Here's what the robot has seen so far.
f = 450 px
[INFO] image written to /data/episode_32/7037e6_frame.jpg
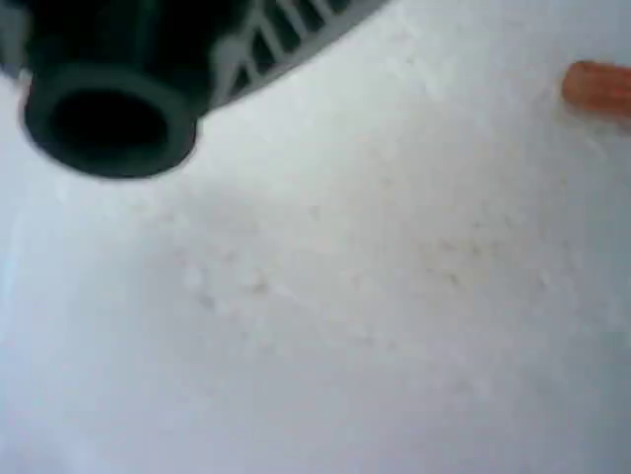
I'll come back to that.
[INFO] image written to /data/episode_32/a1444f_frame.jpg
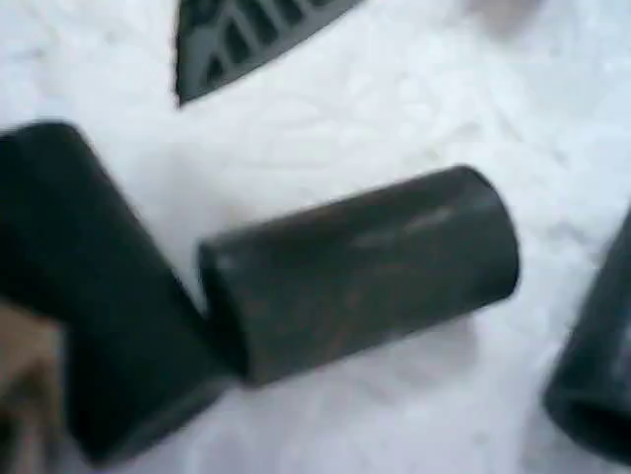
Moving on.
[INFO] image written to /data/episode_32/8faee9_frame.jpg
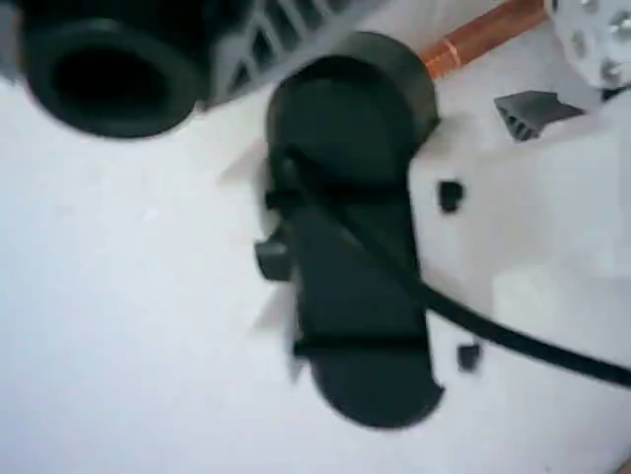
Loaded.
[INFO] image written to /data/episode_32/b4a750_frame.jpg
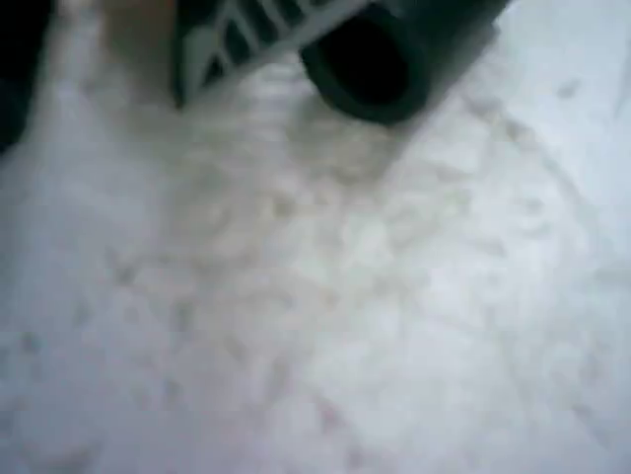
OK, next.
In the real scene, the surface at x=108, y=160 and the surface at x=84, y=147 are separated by 0.007 m, point to point.
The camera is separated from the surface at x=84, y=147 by 0.123 m.
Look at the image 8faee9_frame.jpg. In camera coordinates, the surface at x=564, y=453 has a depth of 0.220 m.
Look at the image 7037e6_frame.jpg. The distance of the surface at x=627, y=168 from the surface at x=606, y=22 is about 0.049 m.
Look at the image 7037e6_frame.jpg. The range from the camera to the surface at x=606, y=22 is 0.145 m.
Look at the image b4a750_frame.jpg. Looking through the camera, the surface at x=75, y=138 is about 0.121 m away.
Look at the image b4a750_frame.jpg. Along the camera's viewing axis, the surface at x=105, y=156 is 0.124 m out.
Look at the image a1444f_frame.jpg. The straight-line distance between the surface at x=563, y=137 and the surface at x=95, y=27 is 0.144 m.
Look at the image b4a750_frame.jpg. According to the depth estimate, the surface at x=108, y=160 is 0.124 m from the camera.
